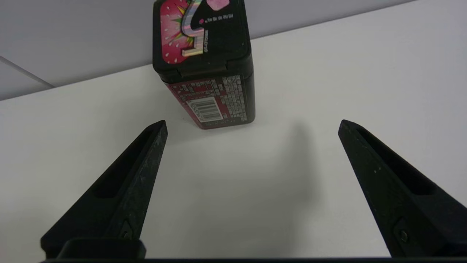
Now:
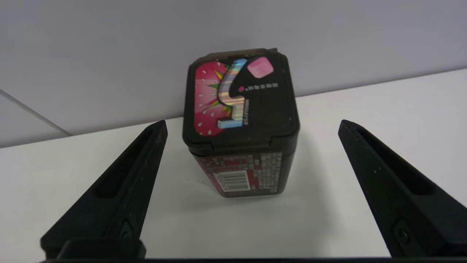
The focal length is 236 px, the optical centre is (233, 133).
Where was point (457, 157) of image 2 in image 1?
[404, 82]
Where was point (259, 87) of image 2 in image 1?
[216, 18]
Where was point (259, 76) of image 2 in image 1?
[217, 8]
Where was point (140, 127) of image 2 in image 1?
[119, 75]
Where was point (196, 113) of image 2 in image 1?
[163, 45]
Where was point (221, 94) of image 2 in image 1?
[184, 27]
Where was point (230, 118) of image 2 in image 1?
[193, 47]
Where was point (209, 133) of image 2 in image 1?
[175, 61]
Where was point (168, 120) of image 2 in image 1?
[146, 66]
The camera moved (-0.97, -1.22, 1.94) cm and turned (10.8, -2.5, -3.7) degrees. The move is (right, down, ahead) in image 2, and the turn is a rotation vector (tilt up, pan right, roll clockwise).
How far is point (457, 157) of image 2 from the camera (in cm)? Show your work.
In image 1: (404, 82)
Lens distortion: small
Corrected for the turn = (404, 82) rotated by (-10.8, 2.5, 3.7) degrees = (418, 138)
Parallax in x = 418 - 457 = -39 px
Pixels from centre = 418 - 233 = 185 px
Depth = (focal length · move right - pixels from centre · move ahead) / parallax = (236 · (-0.97) - 185 · 1.94) / (-39) = (-228.92 - 358.9) / (-39) = -587.82 / (-39) = 15.1 cm
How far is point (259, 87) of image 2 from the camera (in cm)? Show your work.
In image 1: (216, 18)
Lens distortion: small
Corrected for the turn = (216, 18) rotated by (-10.8, 2.5, 3.7) degrees = (233, 69)
Parallax in x = 233 - 259 = -26 px
Pixels from centre = 233 - 233 = 0 px
Depth = (focal length · move right - pixels from centre · move ahead) / parallax = (236 · (-0.97) - 0 · 1.94) / (-26) = (-228.92 - 0) / (-26) = -228.92 / (-26) = 8.8 cm
